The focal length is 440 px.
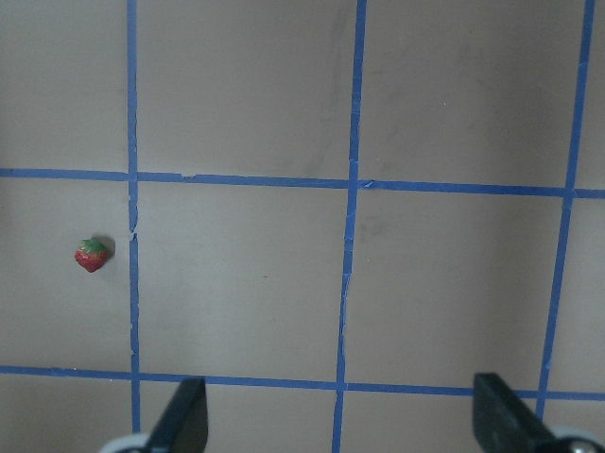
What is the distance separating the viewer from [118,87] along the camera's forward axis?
0.473 metres

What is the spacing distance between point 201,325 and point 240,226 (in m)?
0.125

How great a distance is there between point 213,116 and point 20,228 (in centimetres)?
25.6

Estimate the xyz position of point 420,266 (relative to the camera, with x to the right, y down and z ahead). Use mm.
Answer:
(131, 44, 496)

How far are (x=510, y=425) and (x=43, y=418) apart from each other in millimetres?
584

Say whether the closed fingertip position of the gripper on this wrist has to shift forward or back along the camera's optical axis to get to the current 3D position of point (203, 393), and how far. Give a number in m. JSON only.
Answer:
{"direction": "back", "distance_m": 0.019}

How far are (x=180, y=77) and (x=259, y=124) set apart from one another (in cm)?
9.8

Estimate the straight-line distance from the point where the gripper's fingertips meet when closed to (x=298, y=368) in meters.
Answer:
0.372

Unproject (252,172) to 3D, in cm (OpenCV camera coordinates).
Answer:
(-5.6, -6.2, 48.4)

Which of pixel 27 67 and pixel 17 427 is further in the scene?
pixel 17 427

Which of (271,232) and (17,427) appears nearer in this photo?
(271,232)

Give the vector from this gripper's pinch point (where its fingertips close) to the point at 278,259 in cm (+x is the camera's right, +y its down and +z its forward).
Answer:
(-4.1, -2.3, 33.7)

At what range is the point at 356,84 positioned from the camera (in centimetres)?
46.8

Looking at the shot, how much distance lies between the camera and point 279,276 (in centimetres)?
50.0

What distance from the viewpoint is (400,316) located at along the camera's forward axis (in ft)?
1.655

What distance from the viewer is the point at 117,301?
50.7 cm

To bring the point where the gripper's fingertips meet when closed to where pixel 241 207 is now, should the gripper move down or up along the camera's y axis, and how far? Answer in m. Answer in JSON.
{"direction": "up", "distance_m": 0.081}

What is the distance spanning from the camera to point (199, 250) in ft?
1.632

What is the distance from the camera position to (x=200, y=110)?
475 mm

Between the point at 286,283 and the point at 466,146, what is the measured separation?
249 millimetres

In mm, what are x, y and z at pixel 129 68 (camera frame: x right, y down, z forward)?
(-188, -172, 470)

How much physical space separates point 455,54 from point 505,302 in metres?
0.280

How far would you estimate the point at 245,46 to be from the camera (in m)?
0.465

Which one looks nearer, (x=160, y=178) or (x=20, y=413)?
(x=160, y=178)

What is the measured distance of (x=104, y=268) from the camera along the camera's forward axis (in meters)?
0.502
